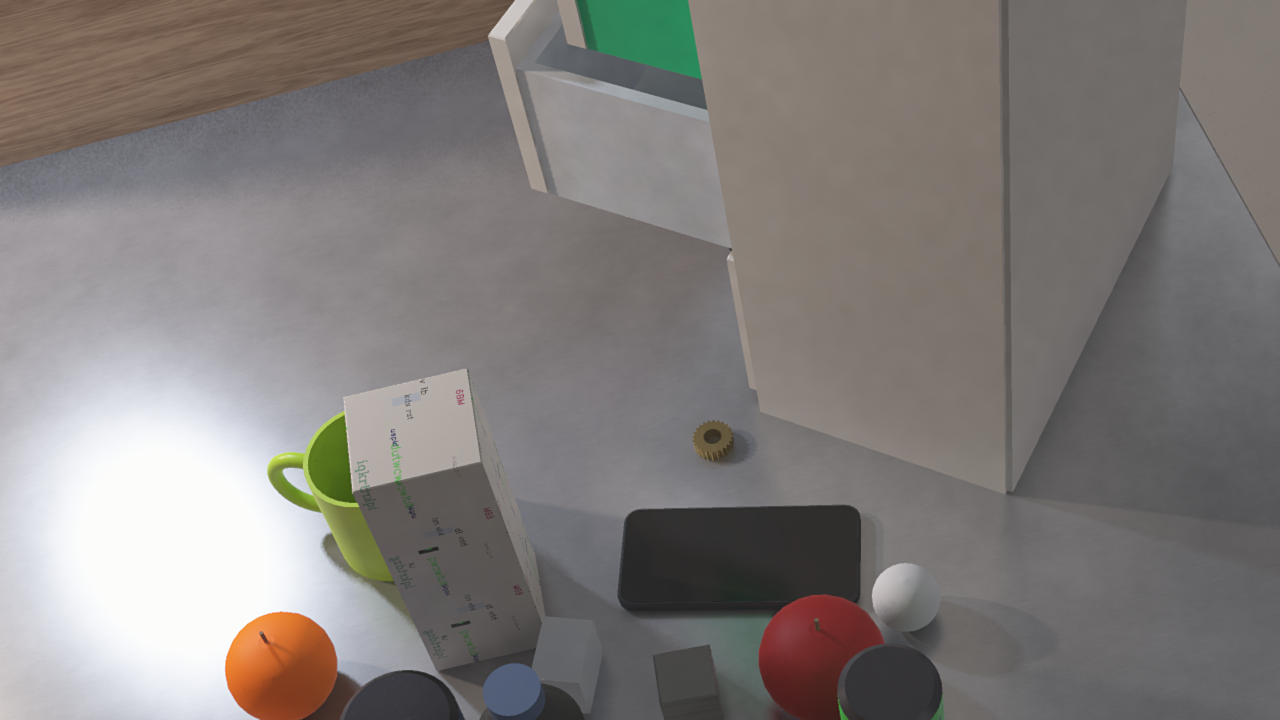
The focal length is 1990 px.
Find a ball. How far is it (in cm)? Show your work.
Pixel: (906, 597)
Endpoints: (906, 563), (906, 631)
Size in the image = 631 - 563 = 68 px
Real size ≈ 3.9 cm
Depth = focal length * real size / size in the image = 1990 * 3.9 / 68 = 114.1 cm
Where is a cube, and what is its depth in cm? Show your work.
Pixel: (688, 684)
Endpoints: (658, 691), (717, 681)
Size in the image = sqrt((717 - 658)^2 + (691 - 681)^2) = 60 px
Real size ≈ 3.4 cm
Depth = focal length * real size / size in the image = 1990 * 3.4 / 60 = 112.8 cm
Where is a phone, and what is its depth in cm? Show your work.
Pixel: (738, 557)
Endpoints: (621, 559), (860, 556)
Size in the image = sqrt((860 - 621)^2 + (559 - 556)^2) = 239 px
Real size ≈ 14.7 cm
Depth = focal length * real size / size in the image = 1990 * 14.7 / 239 = 122.4 cm
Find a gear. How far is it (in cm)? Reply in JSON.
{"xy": [717, 447], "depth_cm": 126.8}
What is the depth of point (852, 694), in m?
1.007
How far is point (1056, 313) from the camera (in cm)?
118.5
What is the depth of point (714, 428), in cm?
127.8
